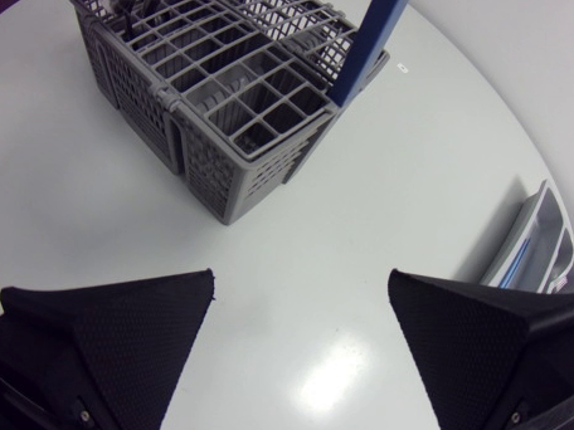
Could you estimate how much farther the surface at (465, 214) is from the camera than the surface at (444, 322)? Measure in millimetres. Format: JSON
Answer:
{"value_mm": 244}
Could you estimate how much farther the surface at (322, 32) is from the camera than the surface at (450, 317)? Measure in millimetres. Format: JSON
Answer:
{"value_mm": 102}
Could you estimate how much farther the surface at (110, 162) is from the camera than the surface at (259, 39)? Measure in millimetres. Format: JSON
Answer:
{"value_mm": 68}
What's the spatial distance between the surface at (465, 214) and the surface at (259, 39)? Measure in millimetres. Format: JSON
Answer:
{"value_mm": 313}
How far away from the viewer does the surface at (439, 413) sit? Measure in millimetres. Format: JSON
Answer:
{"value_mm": 66}
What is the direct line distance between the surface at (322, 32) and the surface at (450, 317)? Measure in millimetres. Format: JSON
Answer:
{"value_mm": 189}
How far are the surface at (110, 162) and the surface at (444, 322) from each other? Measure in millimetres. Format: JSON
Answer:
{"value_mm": 263}
